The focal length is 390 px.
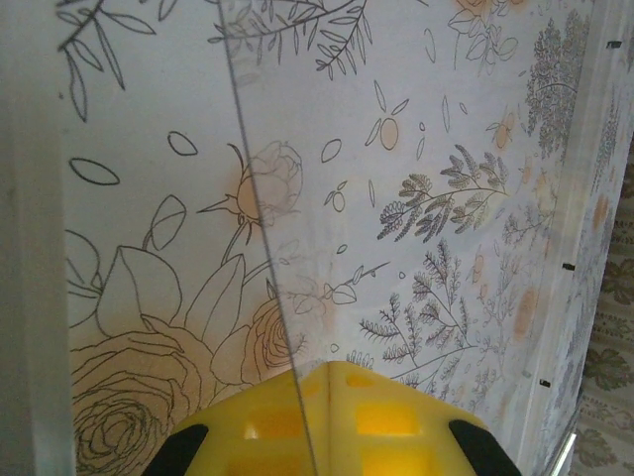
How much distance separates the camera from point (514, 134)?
18.8 cm

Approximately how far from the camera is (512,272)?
0.226 metres

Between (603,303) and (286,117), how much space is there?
0.659m

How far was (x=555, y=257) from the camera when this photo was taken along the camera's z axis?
0.908 feet

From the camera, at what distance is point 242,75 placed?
76 millimetres

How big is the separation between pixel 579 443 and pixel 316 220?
2.452 ft

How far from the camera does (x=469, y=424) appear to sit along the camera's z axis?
62 millimetres

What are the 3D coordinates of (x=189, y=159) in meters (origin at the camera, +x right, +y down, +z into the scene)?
(-0.024, -0.015, 0.072)

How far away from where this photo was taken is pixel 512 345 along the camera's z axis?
10.04 inches

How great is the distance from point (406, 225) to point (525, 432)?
0.910 feet

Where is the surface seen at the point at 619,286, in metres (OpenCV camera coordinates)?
(0.434, 0.069, 0.553)

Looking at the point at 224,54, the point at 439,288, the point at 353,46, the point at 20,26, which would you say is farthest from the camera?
the point at 439,288

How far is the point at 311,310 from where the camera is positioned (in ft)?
0.340

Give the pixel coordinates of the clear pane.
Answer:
(416,198)

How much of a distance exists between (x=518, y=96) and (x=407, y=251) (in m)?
0.109

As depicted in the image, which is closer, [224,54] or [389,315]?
[224,54]

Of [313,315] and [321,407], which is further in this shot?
[313,315]

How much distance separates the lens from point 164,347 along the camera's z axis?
7.5 centimetres
